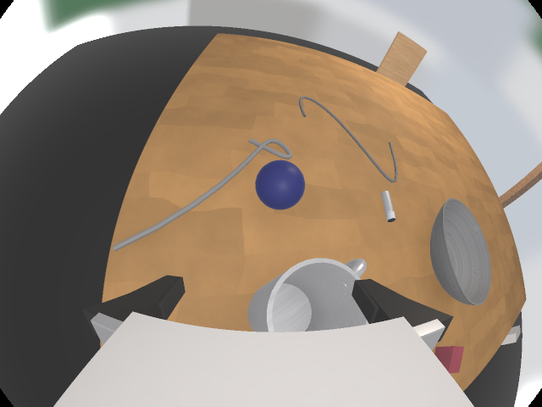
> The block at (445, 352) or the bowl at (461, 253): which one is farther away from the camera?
Ranking the block at (445, 352) and the bowl at (461, 253) by depth, the farther comes out as the bowl.
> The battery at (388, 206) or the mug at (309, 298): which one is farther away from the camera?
Ranking the battery at (388, 206) and the mug at (309, 298) by depth, the farther comes out as the battery.
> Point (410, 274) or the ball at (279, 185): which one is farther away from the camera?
Ranking point (410, 274) and the ball at (279, 185) by depth, the farther comes out as point (410, 274).
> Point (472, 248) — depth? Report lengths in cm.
The distance from the camera to point (472, 248) is 25.5 cm.
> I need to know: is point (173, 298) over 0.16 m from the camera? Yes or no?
No.
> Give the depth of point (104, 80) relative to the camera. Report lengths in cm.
The camera sees point (104, 80) at a depth of 145.3 cm.
